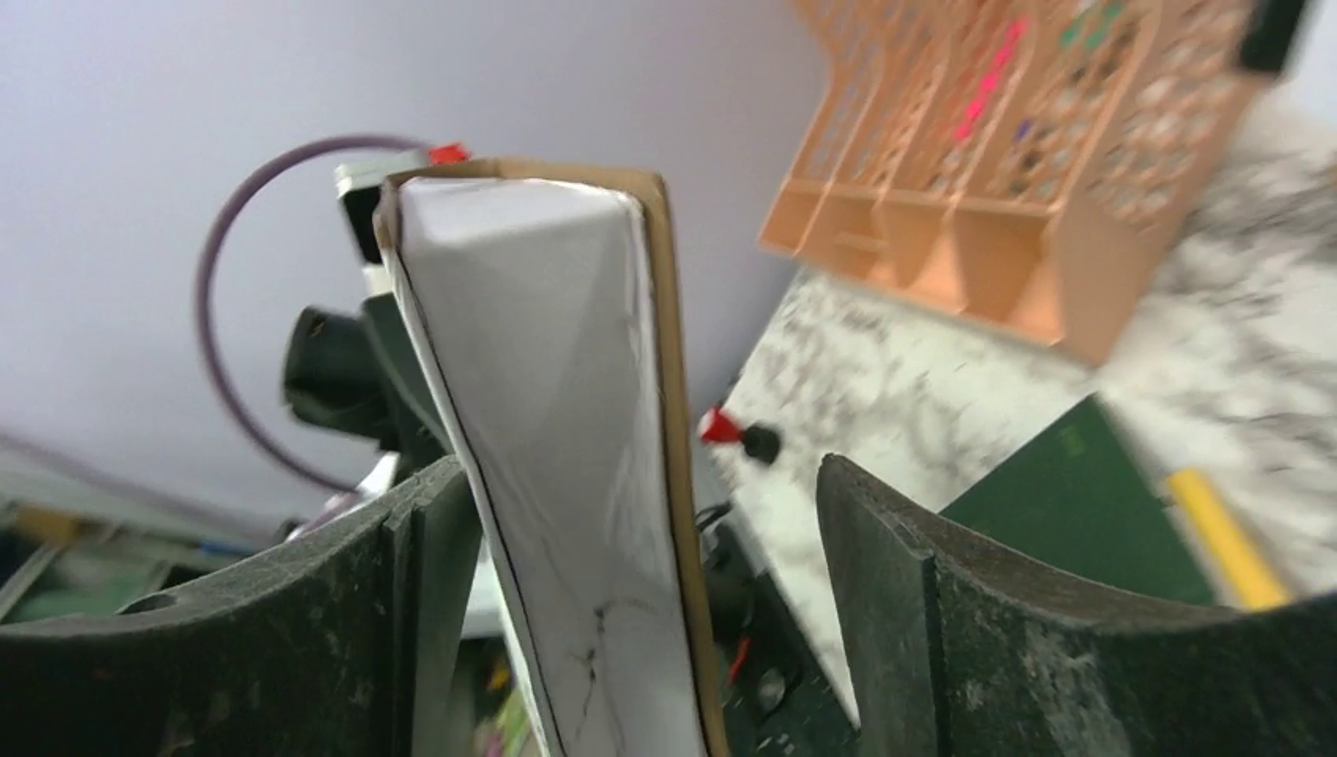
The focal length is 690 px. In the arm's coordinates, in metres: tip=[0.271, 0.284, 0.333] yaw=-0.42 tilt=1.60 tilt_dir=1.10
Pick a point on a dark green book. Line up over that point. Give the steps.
Dark green book: at (1065, 503)
Going straight down, the gripper lands at: (1325, 722)
Offset right in the picture ≈ -0.043 m
Offset up in the picture ≈ 0.116 m
Picture right, in the arm's axes = (cos(yaw), sin(yaw)) = (cos(-0.42), sin(-0.42)) = (0.913, -0.408)
Picture up, in the arm's axes = (-sin(yaw), cos(yaw)) = (0.408, 0.913)
Move = offset right * picture right + offset up * picture up = -0.043 * (0.913, -0.408) + 0.116 * (0.408, 0.913) = (0.008, 0.123) m
Goal = tip + move = (0.271, 0.284) + (0.008, 0.123) = (0.279, 0.407) m
Length of the move = sqrt(0.008^2 + 0.123^2) = 0.123 m
Lined up before moving (within 0.02 m)? 0.123 >= 0.02, so no
